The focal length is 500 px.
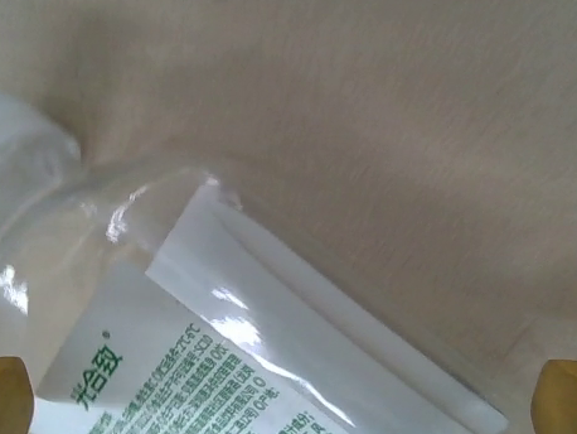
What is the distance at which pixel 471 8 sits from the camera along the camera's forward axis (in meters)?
0.094

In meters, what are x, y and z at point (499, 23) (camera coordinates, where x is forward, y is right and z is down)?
(0.093, 0.040, -0.037)

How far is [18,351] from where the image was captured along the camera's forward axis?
0.154m

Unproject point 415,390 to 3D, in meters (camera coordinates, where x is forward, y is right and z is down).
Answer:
(0.124, 0.031, 0.043)

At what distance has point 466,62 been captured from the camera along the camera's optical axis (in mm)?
97

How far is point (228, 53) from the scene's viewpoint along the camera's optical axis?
0.358 ft

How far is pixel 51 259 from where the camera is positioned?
0.139 metres

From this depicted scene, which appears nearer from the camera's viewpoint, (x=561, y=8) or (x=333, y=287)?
(x=561, y=8)

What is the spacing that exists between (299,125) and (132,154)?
0.145ft

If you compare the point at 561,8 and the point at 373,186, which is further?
the point at 373,186

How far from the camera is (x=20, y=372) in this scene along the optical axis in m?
0.092

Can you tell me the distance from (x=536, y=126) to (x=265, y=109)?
0.056 metres

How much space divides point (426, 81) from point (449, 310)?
52 mm

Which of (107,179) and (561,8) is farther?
(107,179)

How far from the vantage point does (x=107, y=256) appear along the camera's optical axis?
13.4 centimetres

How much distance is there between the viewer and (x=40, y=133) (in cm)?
10.8

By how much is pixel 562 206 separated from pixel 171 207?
0.089 metres

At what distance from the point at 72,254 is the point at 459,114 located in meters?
0.107

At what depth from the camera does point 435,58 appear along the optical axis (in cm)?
9.8

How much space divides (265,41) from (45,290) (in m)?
0.097

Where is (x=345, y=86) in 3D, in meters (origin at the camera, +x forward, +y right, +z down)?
(0.105, 0.012, -0.028)
